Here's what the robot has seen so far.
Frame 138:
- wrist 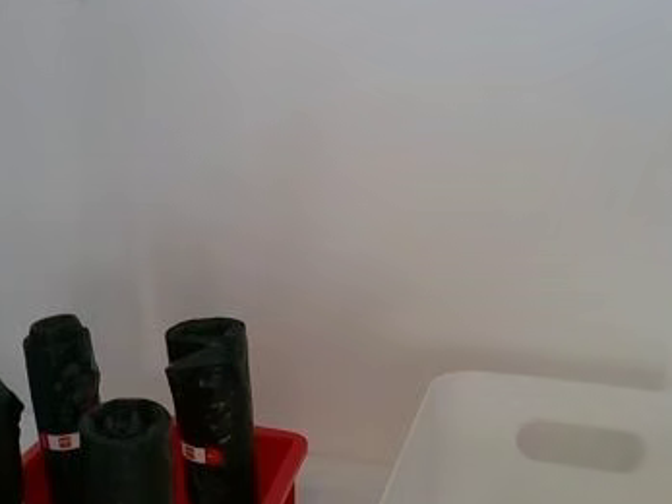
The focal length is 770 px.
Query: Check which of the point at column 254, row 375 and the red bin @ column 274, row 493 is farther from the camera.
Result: point at column 254, row 375
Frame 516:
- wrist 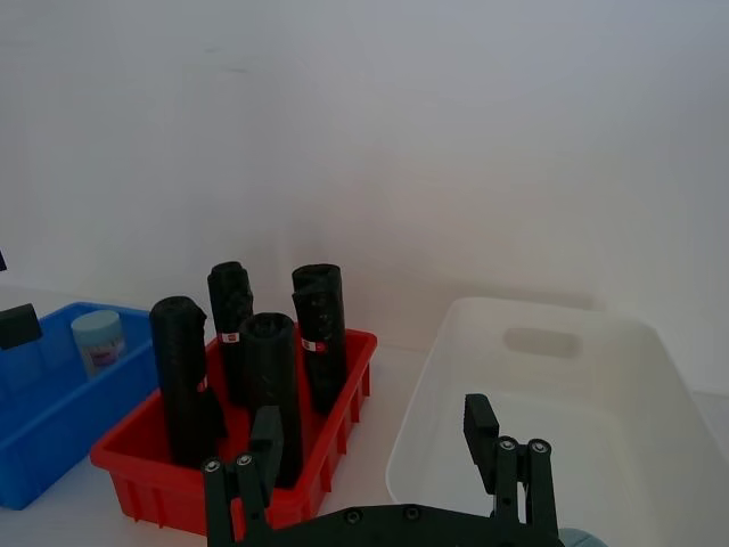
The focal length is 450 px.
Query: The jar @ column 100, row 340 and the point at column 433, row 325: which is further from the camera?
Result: point at column 433, row 325
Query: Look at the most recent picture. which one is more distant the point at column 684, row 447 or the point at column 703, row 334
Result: point at column 703, row 334
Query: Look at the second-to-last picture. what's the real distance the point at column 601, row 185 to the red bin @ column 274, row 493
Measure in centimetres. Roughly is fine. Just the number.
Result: 29
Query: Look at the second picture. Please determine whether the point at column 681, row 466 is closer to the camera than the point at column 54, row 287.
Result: yes
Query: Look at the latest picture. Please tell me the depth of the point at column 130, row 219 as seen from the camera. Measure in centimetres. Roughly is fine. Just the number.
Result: 67
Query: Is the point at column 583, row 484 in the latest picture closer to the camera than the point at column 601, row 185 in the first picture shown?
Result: yes
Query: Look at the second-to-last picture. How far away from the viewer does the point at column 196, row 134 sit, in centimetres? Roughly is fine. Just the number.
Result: 57
